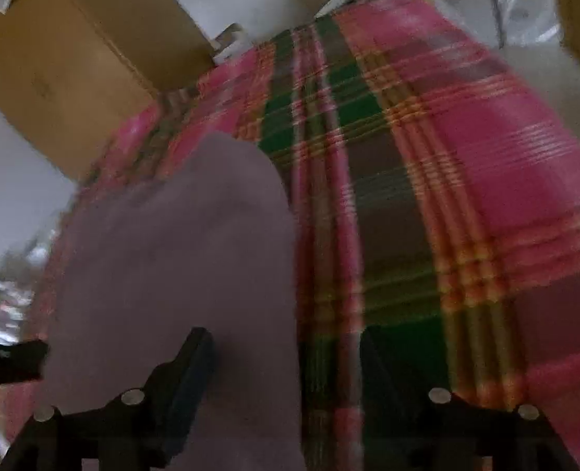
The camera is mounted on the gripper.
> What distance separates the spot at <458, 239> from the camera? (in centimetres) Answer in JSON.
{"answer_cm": 14.0}
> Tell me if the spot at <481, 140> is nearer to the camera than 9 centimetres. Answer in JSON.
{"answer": false}
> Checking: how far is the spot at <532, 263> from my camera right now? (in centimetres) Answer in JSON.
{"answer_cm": 11.2}
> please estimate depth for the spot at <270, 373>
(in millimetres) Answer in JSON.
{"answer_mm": 127}
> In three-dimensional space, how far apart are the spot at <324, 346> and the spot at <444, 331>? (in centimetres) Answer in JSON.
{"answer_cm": 5.6}
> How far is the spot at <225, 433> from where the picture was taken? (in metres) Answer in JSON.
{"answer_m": 0.112}
